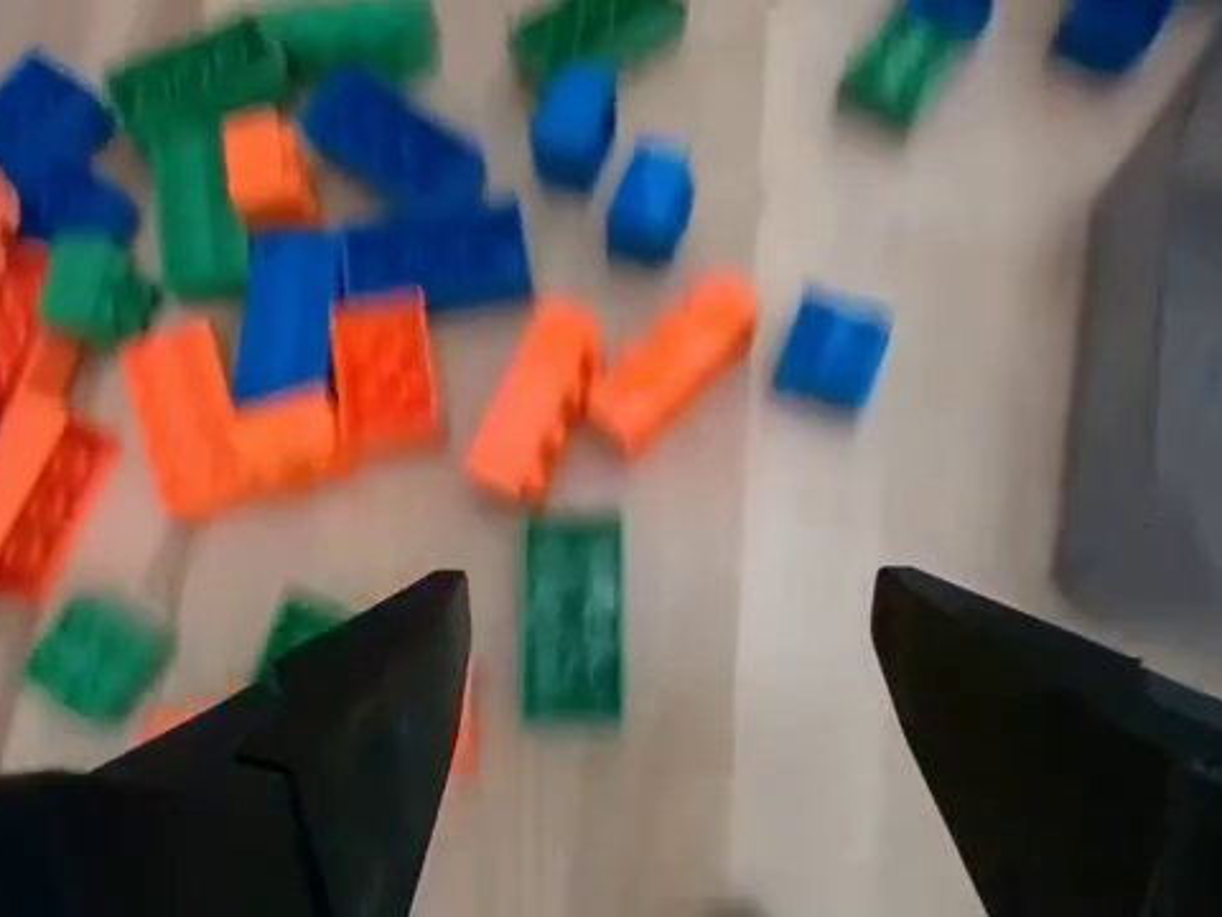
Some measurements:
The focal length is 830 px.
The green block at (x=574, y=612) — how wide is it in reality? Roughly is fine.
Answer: About 3 centimetres.
